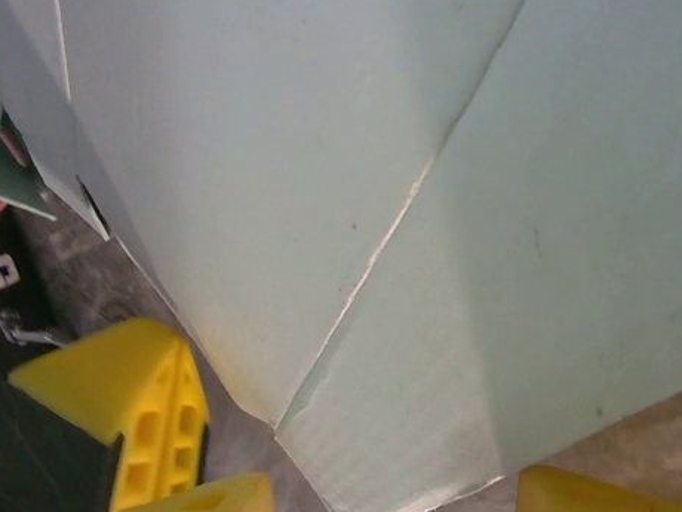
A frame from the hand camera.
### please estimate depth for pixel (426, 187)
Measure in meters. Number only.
0.086

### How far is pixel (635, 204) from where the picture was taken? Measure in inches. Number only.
2.5

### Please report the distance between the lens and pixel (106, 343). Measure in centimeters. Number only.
16.7

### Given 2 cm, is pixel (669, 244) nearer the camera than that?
no

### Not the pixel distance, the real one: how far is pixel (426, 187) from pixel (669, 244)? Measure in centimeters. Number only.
3.5

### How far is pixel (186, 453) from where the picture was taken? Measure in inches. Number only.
7.2

